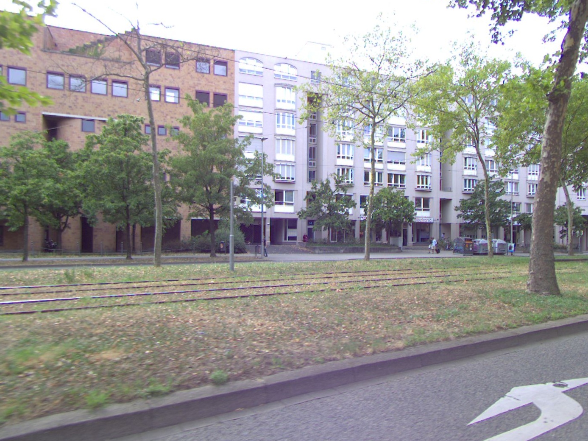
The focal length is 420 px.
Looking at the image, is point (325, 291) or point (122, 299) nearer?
point (122, 299)

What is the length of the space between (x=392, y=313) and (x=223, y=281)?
6158 mm

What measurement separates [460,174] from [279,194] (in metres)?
24.2

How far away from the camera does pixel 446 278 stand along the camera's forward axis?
1167 cm

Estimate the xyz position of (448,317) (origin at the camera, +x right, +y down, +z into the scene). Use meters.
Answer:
(2.37, 1.43, 6.31)

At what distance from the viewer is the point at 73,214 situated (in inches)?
1534

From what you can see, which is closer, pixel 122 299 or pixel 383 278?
pixel 122 299

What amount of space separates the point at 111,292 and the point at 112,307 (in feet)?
6.11

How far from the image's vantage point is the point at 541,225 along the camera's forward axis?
9259mm

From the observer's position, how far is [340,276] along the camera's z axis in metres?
13.6

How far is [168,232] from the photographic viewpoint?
148ft

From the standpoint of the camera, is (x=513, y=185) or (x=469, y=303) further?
(x=513, y=185)

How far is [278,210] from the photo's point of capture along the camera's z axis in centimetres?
4574

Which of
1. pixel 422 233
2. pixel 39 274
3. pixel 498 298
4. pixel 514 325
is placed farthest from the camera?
pixel 422 233

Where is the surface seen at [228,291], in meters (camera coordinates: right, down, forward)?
(-1.52, 1.60, 9.72)

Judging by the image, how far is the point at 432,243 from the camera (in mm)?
43992

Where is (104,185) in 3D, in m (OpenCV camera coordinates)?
(-12.30, -2.19, 27.28)

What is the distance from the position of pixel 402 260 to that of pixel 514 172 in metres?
45.8

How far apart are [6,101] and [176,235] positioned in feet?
137

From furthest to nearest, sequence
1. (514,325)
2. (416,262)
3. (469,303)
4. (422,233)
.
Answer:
(422,233), (416,262), (469,303), (514,325)

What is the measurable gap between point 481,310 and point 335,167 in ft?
137

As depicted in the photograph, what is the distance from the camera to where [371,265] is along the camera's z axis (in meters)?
18.2

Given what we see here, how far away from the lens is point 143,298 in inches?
343
